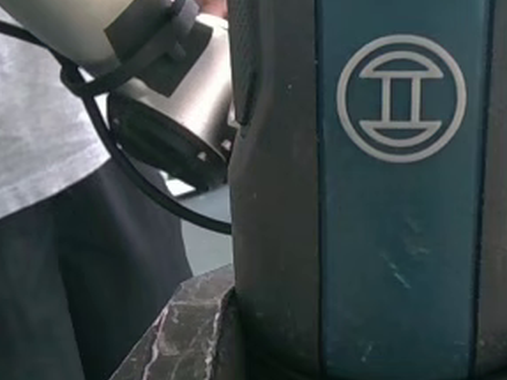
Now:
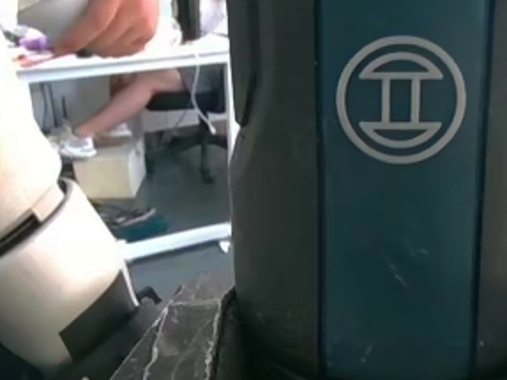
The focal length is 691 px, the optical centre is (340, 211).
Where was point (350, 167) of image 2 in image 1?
moved
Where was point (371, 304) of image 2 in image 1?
moved
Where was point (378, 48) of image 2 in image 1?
moved
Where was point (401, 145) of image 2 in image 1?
moved
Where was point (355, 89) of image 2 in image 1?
moved
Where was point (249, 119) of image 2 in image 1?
on the gripper
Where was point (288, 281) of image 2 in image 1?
on the gripper
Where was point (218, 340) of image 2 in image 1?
on the gripper
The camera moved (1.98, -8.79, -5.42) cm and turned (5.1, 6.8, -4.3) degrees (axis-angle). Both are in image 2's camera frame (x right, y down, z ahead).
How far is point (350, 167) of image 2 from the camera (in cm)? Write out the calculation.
In image 1: it moved, so can't triangulate
Depth ≈ 6.6 cm
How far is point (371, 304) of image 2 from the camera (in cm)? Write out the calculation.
In image 1: it moved, so can't triangulate
Depth ≈ 7.0 cm
